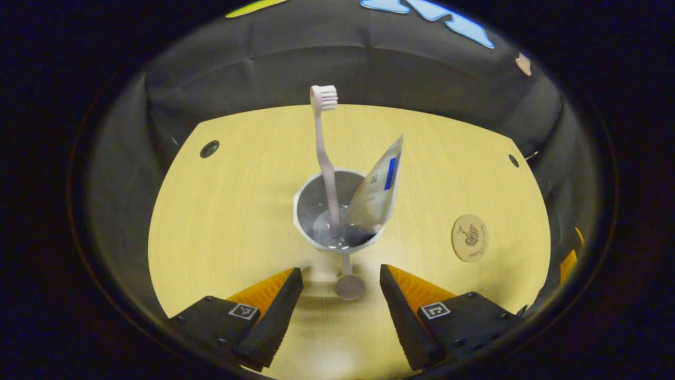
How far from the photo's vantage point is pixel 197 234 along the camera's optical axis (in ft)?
0.723

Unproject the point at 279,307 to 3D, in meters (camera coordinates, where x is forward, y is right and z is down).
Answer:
(0.079, -0.038, 0.081)

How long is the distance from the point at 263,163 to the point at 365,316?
1.116 ft

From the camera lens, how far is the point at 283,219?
0.246 metres

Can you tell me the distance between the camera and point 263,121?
36.4 centimetres

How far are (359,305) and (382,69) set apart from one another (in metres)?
0.602

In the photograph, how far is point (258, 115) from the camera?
0.377 m

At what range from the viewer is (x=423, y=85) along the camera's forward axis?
0.369 metres

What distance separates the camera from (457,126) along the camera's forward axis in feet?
1.281

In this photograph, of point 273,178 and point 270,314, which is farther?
point 273,178

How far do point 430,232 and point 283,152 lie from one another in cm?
31.1

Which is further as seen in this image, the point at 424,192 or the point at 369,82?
the point at 369,82

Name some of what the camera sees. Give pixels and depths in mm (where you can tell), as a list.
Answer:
- toothpaste tube (377, 184)
- grey cup (316, 203)
- wooden desktop (221, 210): 248 mm
- round wooden coaster (469, 237): 230 mm
- pale toothbrush (328, 174)

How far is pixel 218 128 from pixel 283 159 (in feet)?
0.965

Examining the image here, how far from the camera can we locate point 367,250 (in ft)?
0.740

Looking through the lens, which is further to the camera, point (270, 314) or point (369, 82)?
point (369, 82)

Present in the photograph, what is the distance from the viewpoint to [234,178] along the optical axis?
0.921 ft

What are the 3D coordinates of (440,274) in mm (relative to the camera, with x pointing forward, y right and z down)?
(202, 158, 141)
